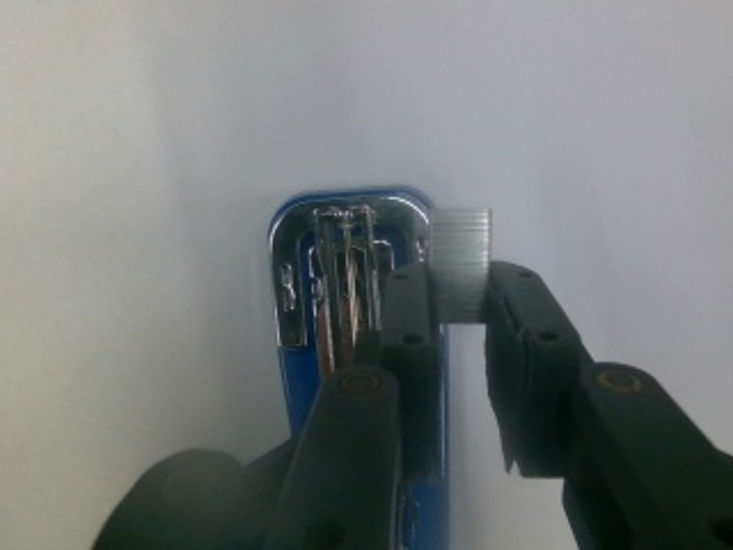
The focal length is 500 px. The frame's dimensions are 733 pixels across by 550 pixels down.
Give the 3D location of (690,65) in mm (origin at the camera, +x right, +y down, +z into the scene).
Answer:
(115, -74, 165)

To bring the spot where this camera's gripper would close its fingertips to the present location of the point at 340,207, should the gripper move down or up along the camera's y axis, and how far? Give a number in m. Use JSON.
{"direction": "up", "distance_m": 0.028}

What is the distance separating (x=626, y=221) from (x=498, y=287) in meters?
0.100

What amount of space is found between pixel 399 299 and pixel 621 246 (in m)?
0.115

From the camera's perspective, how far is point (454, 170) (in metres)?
0.172

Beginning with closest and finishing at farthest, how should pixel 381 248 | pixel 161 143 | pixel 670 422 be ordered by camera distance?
pixel 670 422, pixel 381 248, pixel 161 143

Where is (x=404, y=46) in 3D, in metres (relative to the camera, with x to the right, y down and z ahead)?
(0.013, -0.079, 0.171)

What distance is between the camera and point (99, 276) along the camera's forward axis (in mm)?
182

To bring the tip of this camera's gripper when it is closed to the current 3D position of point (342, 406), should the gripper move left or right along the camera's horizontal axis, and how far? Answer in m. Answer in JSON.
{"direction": "left", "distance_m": 0.023}

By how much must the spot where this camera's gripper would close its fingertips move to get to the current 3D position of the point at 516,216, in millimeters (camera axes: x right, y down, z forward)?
(33, -27, 61)

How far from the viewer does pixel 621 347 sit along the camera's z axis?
0.172 metres

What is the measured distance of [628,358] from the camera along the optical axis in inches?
6.77

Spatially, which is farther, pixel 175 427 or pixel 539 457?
pixel 175 427

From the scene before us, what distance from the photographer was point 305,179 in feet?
0.576

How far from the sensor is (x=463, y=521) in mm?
179

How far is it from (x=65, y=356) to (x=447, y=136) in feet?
0.507

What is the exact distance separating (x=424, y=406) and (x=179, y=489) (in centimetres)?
3.5

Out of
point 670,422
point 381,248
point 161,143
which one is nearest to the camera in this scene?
point 670,422

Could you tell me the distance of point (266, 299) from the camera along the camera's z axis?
0.587ft

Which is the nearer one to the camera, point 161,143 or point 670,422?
point 670,422

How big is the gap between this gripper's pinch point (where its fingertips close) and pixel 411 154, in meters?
0.078

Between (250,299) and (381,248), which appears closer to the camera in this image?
(381,248)

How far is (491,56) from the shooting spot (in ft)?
0.555

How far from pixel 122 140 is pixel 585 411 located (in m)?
0.172

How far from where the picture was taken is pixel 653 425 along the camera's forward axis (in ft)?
0.191

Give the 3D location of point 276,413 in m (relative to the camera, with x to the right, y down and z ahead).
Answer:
(-0.032, 0.049, 0.181)
